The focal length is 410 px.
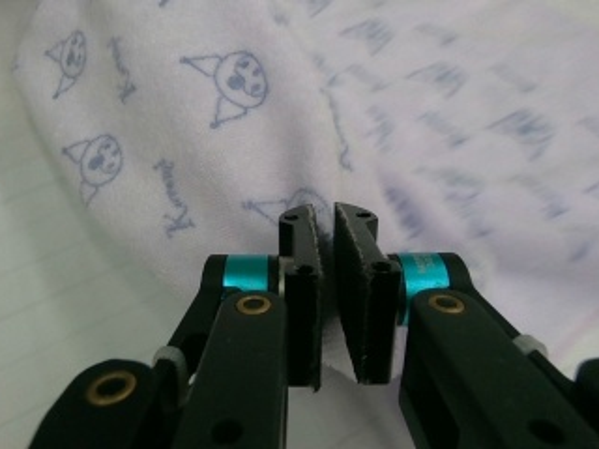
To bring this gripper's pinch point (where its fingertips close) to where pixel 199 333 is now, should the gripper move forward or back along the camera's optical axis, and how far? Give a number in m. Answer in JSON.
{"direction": "back", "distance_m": 0.040}

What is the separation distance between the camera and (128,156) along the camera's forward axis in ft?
0.50

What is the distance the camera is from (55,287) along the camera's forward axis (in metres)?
0.16

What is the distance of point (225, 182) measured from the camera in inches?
5.30

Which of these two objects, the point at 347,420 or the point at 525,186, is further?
the point at 525,186

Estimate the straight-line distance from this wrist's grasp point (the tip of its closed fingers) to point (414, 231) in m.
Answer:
0.08

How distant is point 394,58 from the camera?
234mm

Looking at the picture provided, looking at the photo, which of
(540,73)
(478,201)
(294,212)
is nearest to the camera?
(294,212)

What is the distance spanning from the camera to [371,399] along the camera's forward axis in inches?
5.52

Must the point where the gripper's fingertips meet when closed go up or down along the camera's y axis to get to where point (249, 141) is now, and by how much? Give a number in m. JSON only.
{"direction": "up", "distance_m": 0.037}

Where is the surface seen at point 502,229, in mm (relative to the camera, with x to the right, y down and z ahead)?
(87, 2, 178)

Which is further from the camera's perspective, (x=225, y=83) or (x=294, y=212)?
(x=225, y=83)

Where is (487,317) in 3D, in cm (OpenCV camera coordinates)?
(3.1, 1.6, 6.9)

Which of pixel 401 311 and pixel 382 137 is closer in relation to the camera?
pixel 401 311

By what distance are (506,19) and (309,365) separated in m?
0.26

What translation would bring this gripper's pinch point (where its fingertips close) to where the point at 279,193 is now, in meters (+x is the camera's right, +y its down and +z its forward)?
(-0.010, -0.019, 0.022)

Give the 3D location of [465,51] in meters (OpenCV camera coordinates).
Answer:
(0.096, -0.101, 0.239)

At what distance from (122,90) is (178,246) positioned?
66 mm

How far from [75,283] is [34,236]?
0.03 meters

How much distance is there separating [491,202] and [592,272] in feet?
0.15

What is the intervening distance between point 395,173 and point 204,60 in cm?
9.8

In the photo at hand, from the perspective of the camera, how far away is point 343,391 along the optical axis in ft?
0.46

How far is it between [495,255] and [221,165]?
0.385ft

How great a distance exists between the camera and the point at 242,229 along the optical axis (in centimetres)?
13.6

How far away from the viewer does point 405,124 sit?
0.21m

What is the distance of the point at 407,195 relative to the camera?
0.607 feet

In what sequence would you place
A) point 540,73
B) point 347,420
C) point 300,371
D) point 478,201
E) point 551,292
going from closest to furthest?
point 300,371
point 347,420
point 551,292
point 478,201
point 540,73
